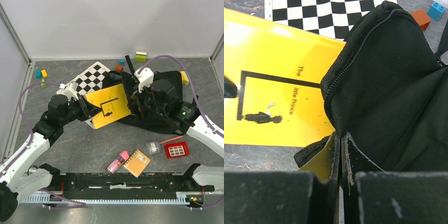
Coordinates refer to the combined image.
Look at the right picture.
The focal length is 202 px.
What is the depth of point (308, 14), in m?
0.500
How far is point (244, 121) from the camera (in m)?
0.238
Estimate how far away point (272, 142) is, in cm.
26.2
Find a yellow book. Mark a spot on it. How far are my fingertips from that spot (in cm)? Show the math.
Where the fingertips would meet: at (341, 135), depth ≈ 15.0 cm
Yellow book: at (263, 93), depth ≈ 23.2 cm
Forward = object depth - fingertip depth = 23.2 - 15.0 = 8.2 cm
Right of the fingertips ≈ -9.0 cm
Down from the fingertips ≈ -3.9 cm
Distance = √(forward² + right² + down²) = √(8.2² + (-9.0)² + (-3.9)²) = 12.8 cm
